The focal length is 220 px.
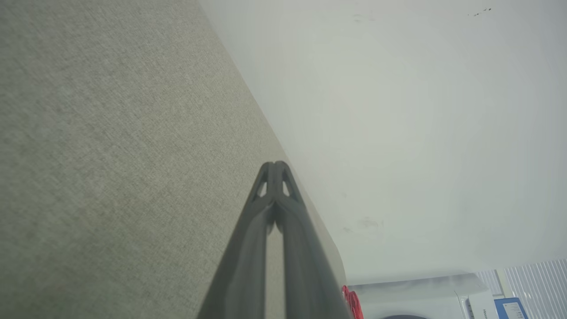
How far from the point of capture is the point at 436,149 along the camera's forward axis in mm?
661

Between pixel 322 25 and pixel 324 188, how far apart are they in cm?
52.5

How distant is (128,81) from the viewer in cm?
17.2

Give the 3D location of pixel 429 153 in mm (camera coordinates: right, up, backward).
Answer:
(458, -2, -670)

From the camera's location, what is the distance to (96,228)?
0.424 ft

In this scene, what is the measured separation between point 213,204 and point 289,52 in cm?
45.5

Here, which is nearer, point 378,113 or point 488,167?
point 378,113

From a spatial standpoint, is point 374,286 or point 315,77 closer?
point 315,77

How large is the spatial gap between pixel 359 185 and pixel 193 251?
2.239ft

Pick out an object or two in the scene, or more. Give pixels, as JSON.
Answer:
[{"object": "red garment", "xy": [352, 301]}, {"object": "white appliance", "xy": [425, 297]}]

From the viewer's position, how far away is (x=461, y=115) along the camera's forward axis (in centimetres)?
59.5

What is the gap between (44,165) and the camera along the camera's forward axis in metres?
0.114

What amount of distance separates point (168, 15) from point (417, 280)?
1395mm

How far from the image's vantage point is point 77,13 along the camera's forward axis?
148mm

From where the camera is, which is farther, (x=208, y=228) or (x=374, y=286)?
(x=374, y=286)

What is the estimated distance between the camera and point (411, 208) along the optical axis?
0.810 metres

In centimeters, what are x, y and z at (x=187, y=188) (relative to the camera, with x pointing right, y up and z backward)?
(-8.9, -3.3, -19.7)

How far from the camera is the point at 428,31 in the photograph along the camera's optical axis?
0.490 meters
